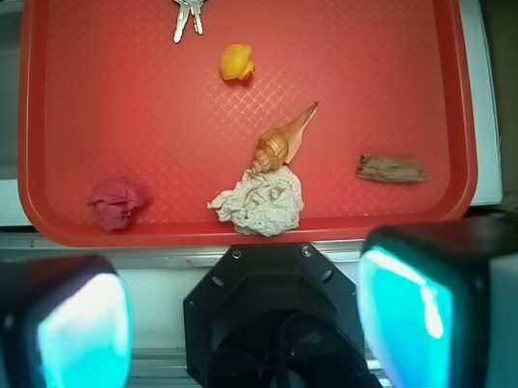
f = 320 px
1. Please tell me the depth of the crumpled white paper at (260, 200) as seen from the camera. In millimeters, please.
About 246mm
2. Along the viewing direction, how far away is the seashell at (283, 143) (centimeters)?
About 26.5cm
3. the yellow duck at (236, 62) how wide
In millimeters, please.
About 28mm
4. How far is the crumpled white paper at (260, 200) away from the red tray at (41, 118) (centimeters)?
About 20.8cm
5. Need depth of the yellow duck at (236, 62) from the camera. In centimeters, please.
About 26.8cm
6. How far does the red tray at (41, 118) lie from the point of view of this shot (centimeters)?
About 27.6cm
